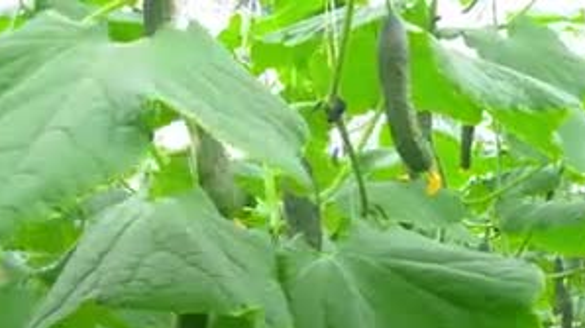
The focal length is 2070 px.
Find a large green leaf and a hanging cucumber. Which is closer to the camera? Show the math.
Large green leaf: at (75, 118), depth: about 125.6 cm
Hanging cucumber: at (401, 95), depth: about 157.6 cm
Depths: 125.6 < 157.6
Closer to the camera: large green leaf
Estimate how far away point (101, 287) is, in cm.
131.1
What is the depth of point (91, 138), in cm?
124.4
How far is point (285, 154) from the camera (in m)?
1.275
